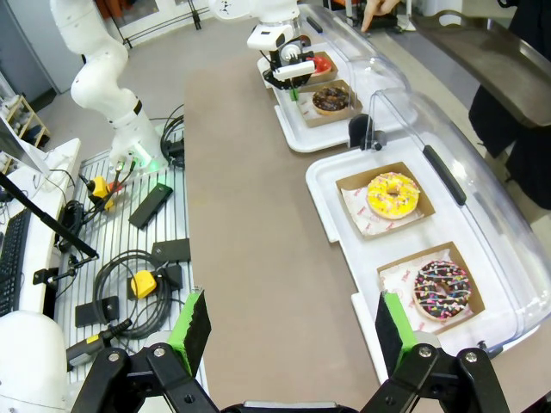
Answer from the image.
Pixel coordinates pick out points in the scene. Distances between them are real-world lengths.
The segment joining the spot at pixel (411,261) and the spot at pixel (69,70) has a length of 449.5 centimeters.
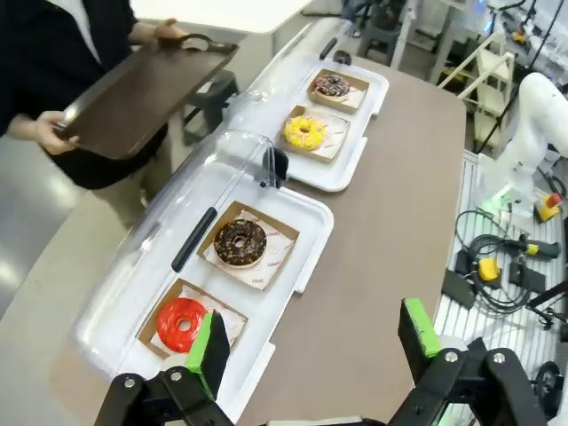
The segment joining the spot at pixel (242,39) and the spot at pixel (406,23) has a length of 140.7 centimeters.
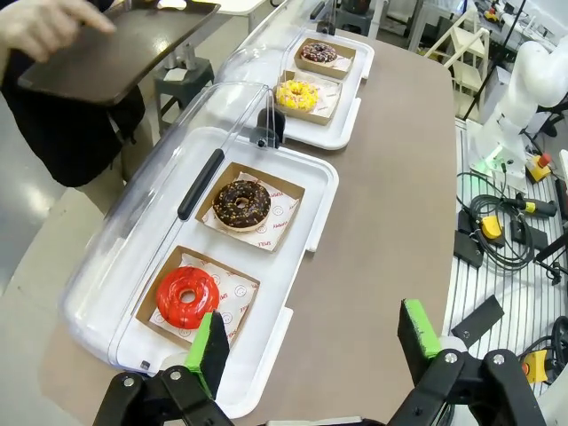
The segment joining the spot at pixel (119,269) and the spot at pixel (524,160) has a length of 105.2 centimeters.
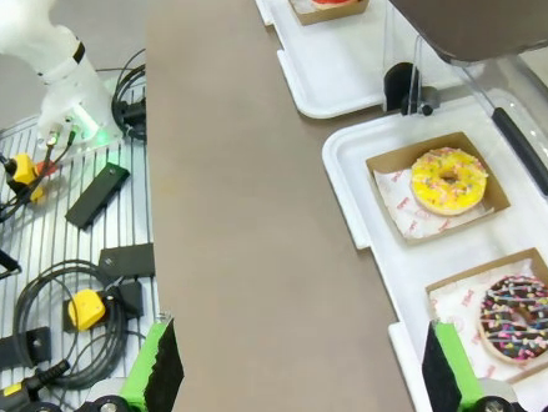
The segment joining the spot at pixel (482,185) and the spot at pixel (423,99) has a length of 14.3 centimeters.
